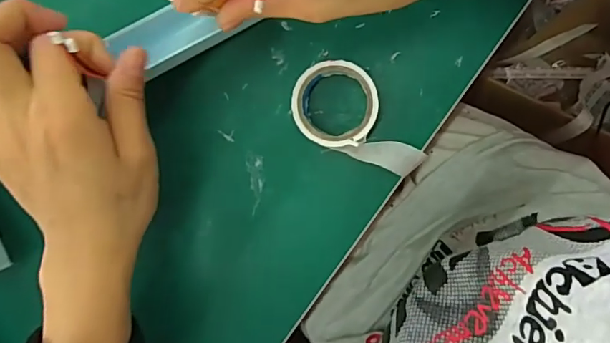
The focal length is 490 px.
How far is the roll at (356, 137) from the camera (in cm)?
28.9
